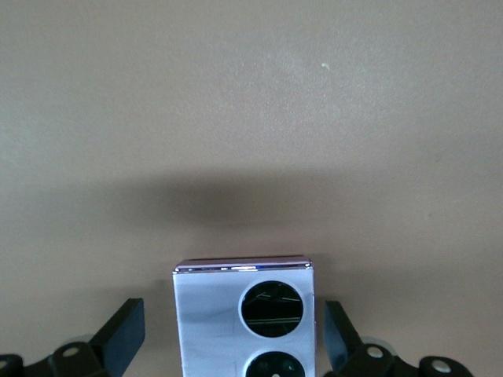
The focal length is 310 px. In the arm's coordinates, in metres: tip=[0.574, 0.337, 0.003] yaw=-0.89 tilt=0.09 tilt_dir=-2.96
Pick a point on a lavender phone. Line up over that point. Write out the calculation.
Lavender phone: at (245, 310)
Spot straight below the gripper: (234, 307)
Offset right in the picture ~ 0.006 m
Offset up in the picture ~ 0.000 m
Picture right, in the arm's axes = (cos(yaw), sin(yaw)) = (cos(-0.89), sin(-0.89)) = (0.629, -0.777)
Picture up, in the arm's axes = (-sin(yaw), cos(yaw)) = (0.777, 0.629)
Move = offset right * picture right + offset up * picture up = 0.006 * (0.629, -0.777) + 0.000 * (0.777, 0.629) = (0.004, -0.005) m
Goal = tip + move = (0.574, 0.337) + (0.004, -0.005) = (0.578, 0.332) m
Distance to move = sqrt(0.004**2 + (-0.005)**2) = 0.006 m
Lined up to begin with (within 0.02 m)? 0.006 < 0.02, so yes
